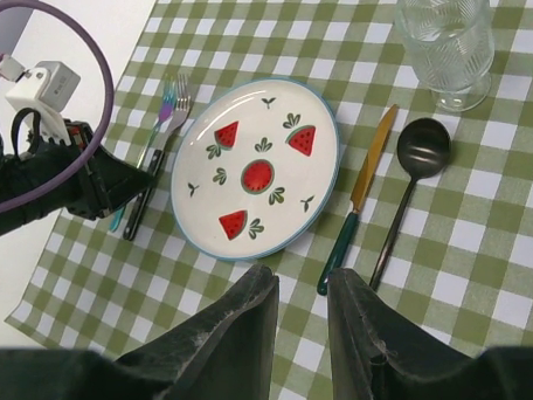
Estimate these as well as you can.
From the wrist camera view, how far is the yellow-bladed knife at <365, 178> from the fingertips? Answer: My estimate: 30.1cm.
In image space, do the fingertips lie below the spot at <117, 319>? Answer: No.
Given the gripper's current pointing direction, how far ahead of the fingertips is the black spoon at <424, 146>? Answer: Roughly 22.5cm.
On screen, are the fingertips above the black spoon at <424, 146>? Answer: No.
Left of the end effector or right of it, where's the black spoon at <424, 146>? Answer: Right!
